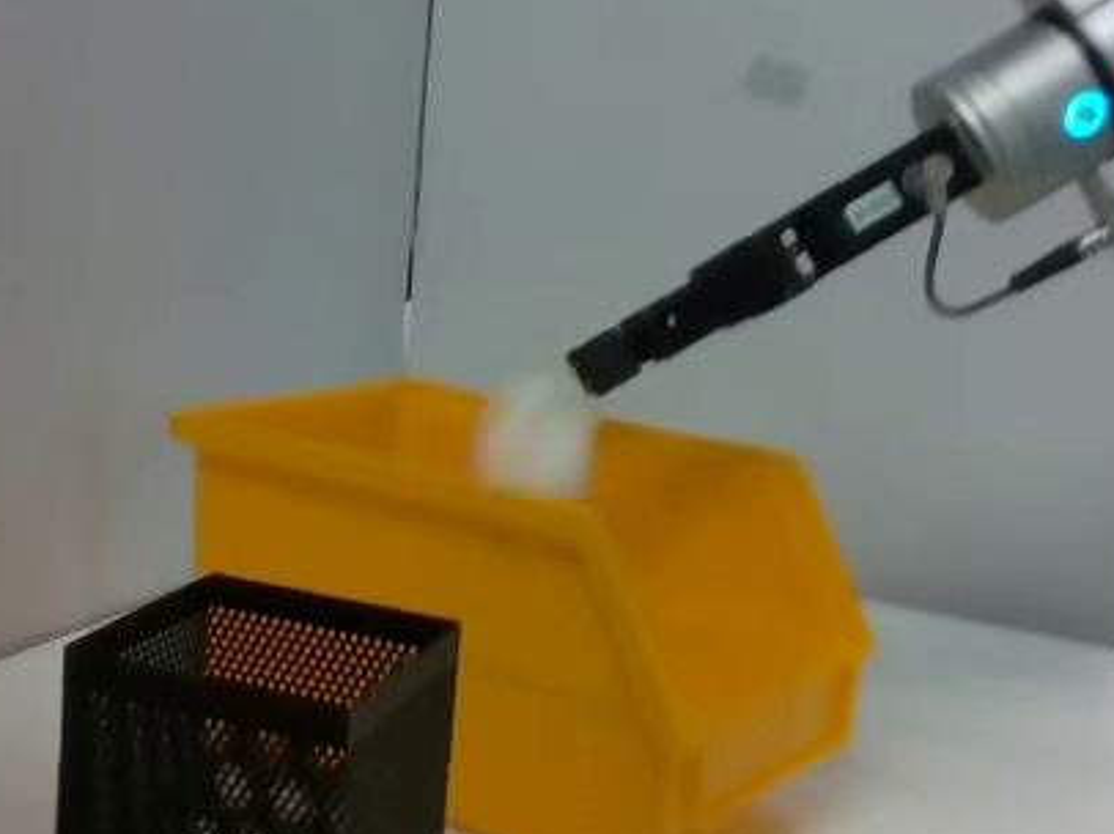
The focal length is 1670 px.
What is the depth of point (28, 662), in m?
0.68
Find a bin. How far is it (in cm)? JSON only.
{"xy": [654, 709], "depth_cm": 49.0}
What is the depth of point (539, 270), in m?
0.94
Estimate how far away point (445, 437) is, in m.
0.69
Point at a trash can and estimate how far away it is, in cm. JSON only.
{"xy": [256, 731], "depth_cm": 36.3}
